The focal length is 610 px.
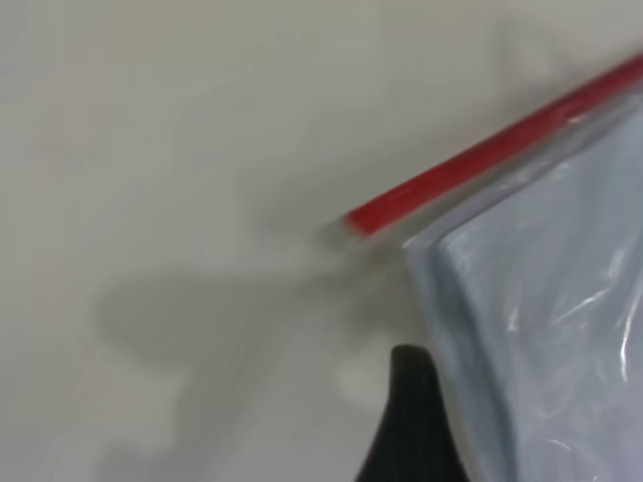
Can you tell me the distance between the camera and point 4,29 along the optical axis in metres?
0.218

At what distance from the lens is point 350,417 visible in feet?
0.735

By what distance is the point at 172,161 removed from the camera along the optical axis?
8.76 inches

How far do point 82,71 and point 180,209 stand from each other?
0.060m

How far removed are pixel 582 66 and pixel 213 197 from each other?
158mm

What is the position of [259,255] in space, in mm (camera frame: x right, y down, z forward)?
(-25, 3, 224)

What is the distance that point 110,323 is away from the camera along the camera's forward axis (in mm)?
214

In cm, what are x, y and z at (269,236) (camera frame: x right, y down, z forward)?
(-2.2, -0.4, 22.6)

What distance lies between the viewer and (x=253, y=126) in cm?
22.9

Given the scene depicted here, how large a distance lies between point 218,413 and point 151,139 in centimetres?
10.1

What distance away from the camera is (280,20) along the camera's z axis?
0.770ft

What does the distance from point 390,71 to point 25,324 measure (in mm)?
160

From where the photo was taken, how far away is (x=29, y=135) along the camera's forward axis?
0.708 ft

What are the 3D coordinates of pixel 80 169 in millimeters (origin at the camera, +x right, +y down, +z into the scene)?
(-87, -28, 217)

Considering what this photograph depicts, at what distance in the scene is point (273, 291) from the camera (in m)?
0.224

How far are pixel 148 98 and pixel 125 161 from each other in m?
0.024

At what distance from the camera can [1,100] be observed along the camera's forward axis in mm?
215
